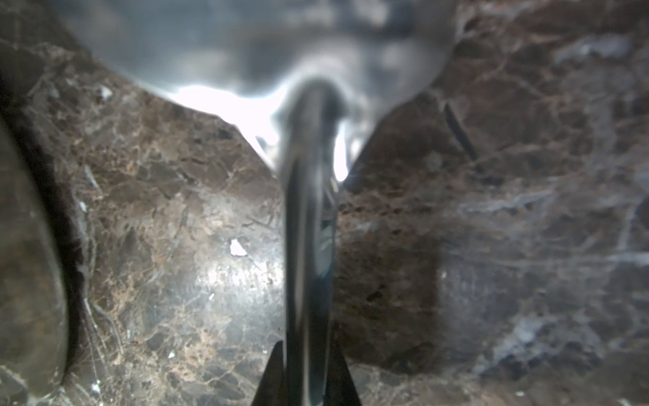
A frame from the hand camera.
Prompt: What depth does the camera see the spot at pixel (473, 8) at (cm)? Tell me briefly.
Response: Around 6.6 centimetres.

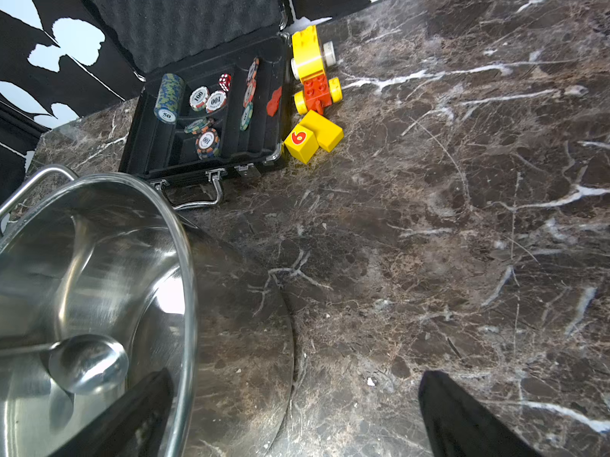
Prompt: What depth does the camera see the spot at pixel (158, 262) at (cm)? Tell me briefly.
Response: Around 31.0 centimetres.

